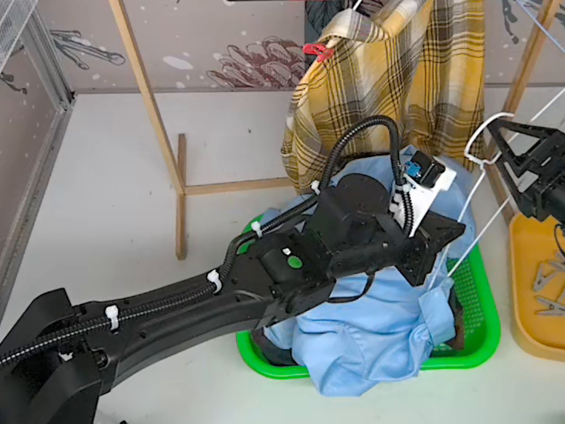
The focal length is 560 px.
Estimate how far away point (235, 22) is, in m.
1.145
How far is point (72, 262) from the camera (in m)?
0.983
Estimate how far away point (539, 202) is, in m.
0.628
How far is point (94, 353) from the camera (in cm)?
43.4
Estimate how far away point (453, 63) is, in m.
0.964
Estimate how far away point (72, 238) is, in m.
1.006
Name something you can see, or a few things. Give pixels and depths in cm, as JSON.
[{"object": "red clothespin", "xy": [322, 55], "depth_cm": 69.3}]
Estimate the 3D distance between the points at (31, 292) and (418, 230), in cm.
68.5
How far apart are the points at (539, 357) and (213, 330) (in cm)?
56.6
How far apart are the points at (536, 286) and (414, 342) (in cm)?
29.3
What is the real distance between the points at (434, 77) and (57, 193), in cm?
73.9
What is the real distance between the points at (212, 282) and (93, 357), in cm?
11.9
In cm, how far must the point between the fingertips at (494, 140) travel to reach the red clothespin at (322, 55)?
24.1
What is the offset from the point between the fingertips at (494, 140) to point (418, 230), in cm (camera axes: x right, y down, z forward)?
-10.9, 10.2, -6.9
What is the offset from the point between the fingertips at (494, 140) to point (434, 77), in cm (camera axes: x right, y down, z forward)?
-1.3, -10.6, 26.3
